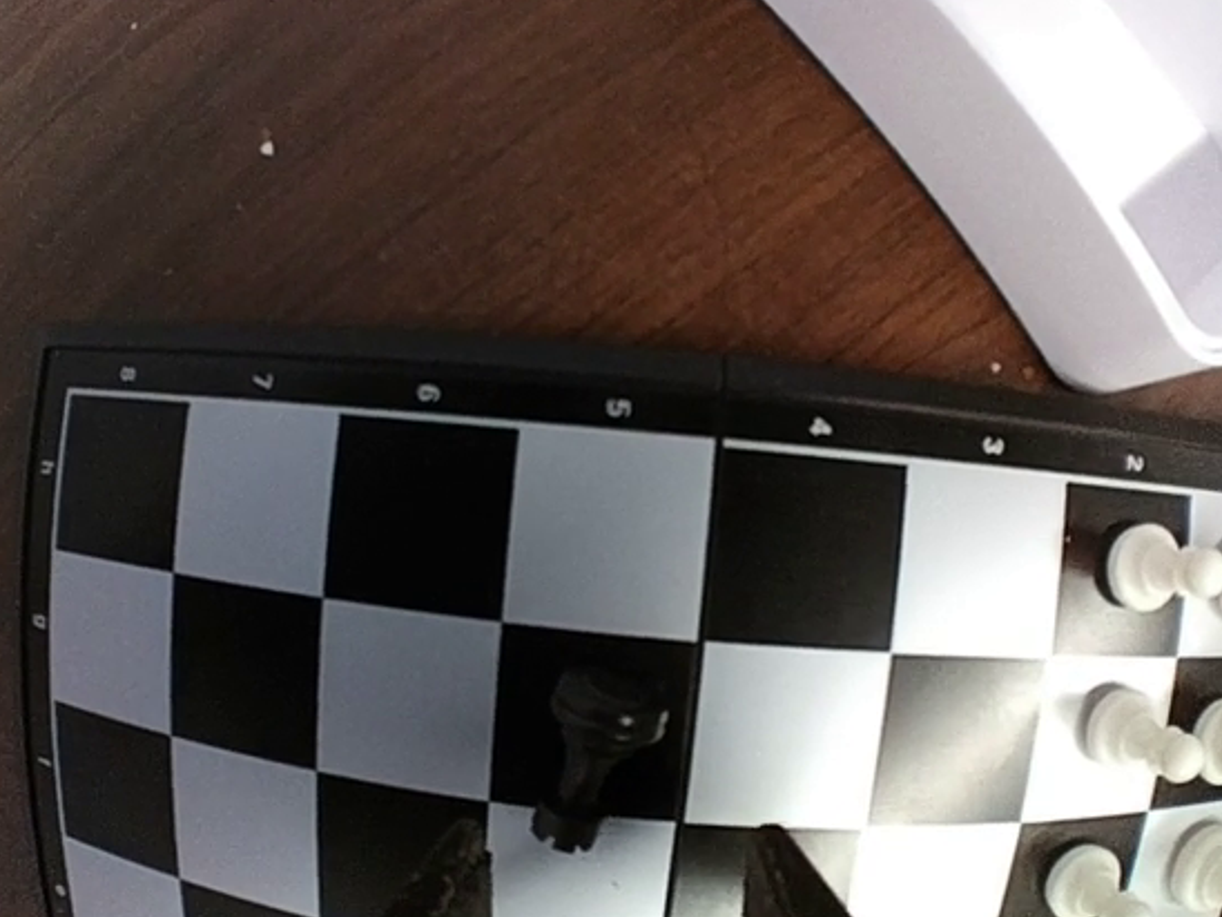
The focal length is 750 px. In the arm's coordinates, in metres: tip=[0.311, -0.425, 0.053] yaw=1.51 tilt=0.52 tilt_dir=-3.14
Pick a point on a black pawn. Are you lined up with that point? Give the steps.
Black pawn: pixel (614, 715)
Where the gripper would land: (623, 803)
Gap right in the image: about -0.001 m
Gap up in the image: about 0.018 m
Image right, in the arm's axes = (cos(yaw), sin(yaw)) = (cos(1.51), sin(1.51)) = (0.061, 0.998)
Image up, in the arm's axes = (-sin(yaw), cos(yaw)) = (-0.998, 0.061)
Move = gap right * image right + gap up * image up = -0.001 * (0.061, 0.998) + 0.018 * (-0.998, 0.061) = (-0.018, 0.000) m
Goal = tip + move = (0.311, -0.425) + (-0.018, 0.000) = (0.293, -0.425) m
Length of the move = sqrt((-0.018)^2 + 0.000^2) = 0.018 m
Lined up (within 0.02 m)? 0.018 < 0.02, so yes
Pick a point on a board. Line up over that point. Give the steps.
Board: pixel (326, 558)
Where the gripper would land: (623, 803)
Gap right in the image: about -0.051 m
Gap up in the image: about 0.040 m
Image right, in the arm's axes = (cos(yaw), sin(yaw)) = (cos(1.51), sin(1.51)) = (0.061, 0.998)
Image up, in the arm's axes = (-sin(yaw), cos(yaw)) = (-0.998, 0.061)
Move = gap right * image right + gap up * image up = -0.051 * (0.061, 0.998) + 0.040 * (-0.998, 0.061) = (-0.043, -0.048) m
Goal = tip + move = (0.311, -0.425) + (-0.043, -0.048) = (0.268, -0.473) m
Length of the move = sqrt((-0.043)^2 + (-0.048)^2) = 0.064 m
Lined up before the move (within 0.02 m)? 0.064 >= 0.02, so no
